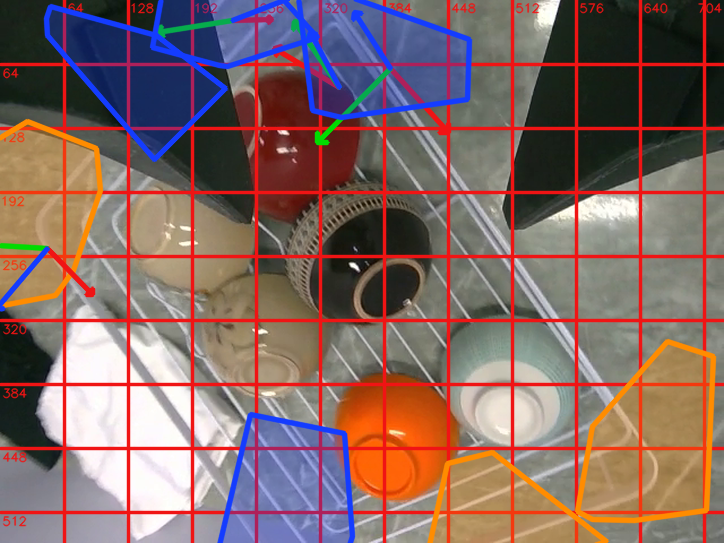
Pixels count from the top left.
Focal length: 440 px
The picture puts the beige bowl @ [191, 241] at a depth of 33.1 centimeters.
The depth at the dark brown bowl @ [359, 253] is 28.4 centimeters.
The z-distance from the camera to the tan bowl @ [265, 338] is 32.7 centimeters.
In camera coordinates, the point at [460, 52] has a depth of 34.7 centimeters.
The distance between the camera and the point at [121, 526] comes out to 52.3 centimeters.
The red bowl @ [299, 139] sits 28.5 centimeters from the camera.
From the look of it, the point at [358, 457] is 36.3 centimeters from the camera.
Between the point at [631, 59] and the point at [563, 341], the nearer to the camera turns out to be the point at [631, 59].
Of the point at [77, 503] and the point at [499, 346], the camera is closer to the point at [499, 346].
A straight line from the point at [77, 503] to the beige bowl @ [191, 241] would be 45.7 centimeters long.
